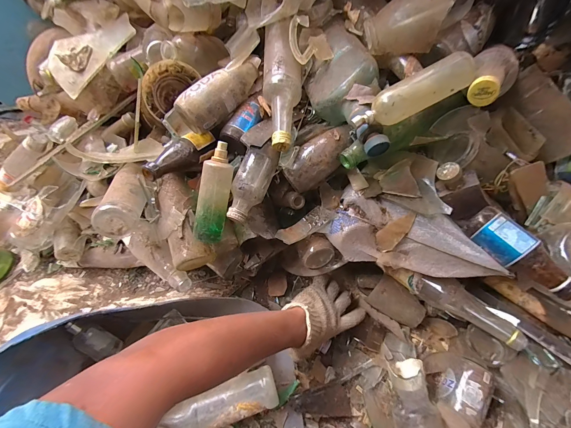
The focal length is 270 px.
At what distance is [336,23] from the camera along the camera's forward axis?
42.9 centimetres

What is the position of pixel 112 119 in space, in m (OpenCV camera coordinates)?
(-0.356, -0.194, 0.553)

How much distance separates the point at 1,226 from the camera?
63.8 cm

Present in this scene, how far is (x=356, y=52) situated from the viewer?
381mm

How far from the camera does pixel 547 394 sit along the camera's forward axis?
1.273 ft

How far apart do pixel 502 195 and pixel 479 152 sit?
0.340 ft

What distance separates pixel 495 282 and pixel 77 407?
57.4cm

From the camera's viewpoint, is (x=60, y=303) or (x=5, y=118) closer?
(x=60, y=303)

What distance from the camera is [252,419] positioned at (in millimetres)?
451

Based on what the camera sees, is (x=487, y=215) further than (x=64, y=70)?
No

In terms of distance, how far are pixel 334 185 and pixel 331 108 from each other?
0.422 ft

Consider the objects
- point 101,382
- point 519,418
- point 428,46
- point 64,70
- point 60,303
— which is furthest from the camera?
point 60,303

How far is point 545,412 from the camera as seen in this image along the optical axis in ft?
1.236

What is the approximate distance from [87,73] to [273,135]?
0.399 m

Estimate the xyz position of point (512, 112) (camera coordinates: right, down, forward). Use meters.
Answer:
(0.323, -0.144, 0.383)

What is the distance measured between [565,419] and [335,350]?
1.058 feet

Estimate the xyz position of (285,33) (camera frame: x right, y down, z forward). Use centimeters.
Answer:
(0.0, -27.7, 41.2)

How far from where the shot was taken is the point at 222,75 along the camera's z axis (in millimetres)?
400

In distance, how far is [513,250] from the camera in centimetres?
34.3

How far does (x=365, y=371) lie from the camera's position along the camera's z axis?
1.592 feet

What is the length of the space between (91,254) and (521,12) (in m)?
0.842

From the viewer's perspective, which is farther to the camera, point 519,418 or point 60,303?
point 60,303

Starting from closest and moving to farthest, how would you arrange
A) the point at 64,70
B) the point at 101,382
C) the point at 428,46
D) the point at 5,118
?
the point at 101,382, the point at 428,46, the point at 64,70, the point at 5,118
